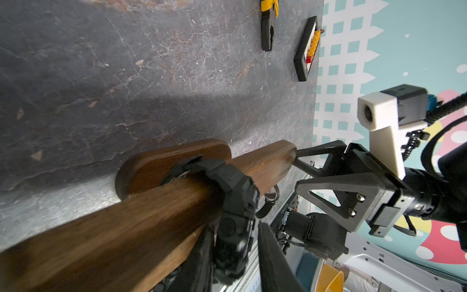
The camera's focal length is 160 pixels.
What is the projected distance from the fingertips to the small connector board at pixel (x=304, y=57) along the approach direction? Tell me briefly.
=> 366 mm forward.
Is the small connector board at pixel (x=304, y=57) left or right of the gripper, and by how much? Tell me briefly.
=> Looks like 162 mm right.
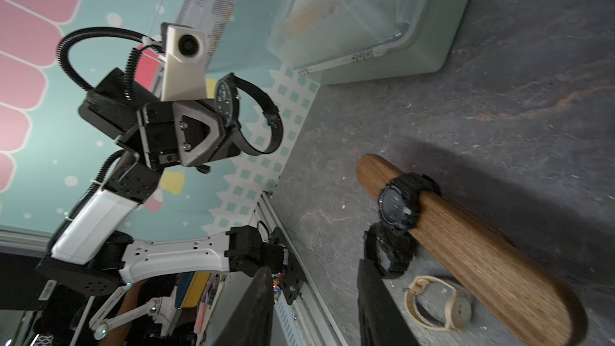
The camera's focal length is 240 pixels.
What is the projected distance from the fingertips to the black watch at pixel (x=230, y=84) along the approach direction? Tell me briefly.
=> 144 mm forward.
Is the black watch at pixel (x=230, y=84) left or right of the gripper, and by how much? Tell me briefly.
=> Looks like 71 mm left.
